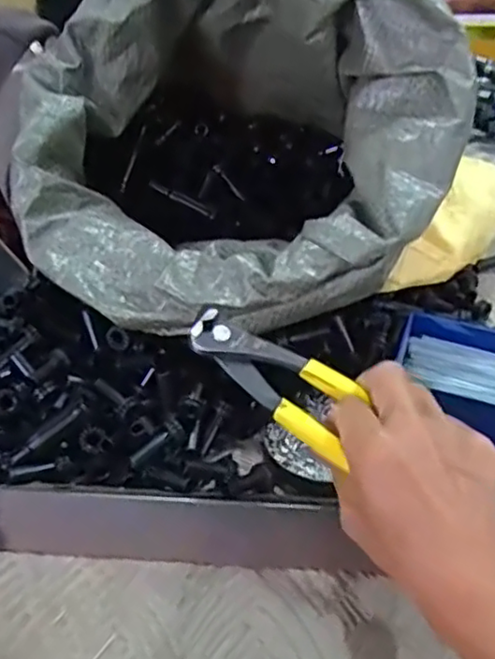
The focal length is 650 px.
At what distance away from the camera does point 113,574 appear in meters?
0.380

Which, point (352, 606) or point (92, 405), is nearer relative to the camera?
point (352, 606)

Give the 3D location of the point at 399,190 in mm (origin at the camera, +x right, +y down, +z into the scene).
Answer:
(96, -88, 414)

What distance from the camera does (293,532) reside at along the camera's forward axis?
38.9 centimetres

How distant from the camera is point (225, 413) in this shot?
1.452 feet

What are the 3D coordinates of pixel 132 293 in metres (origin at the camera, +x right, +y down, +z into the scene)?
(-0.077, -0.024, 0.435)

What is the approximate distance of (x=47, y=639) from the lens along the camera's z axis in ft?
1.164

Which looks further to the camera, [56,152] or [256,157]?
[256,157]

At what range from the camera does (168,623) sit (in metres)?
0.356

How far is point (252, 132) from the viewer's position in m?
0.636

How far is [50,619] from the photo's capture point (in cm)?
36.3

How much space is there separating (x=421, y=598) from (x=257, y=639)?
0.335ft

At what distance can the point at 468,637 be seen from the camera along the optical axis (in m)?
0.282

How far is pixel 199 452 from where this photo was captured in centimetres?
43.0

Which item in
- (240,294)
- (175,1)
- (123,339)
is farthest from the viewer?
(175,1)

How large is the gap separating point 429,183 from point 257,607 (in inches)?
10.84

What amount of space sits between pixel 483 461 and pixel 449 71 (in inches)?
9.68

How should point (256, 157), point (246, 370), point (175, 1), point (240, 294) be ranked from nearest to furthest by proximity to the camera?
point (246, 370) < point (240, 294) < point (175, 1) < point (256, 157)

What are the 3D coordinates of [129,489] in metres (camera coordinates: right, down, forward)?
(-0.074, 0.099, 0.410)

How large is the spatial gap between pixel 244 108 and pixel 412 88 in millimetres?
261

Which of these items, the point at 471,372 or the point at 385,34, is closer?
the point at 385,34

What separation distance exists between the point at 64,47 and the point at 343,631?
44.5cm

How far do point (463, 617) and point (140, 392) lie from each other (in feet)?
0.794
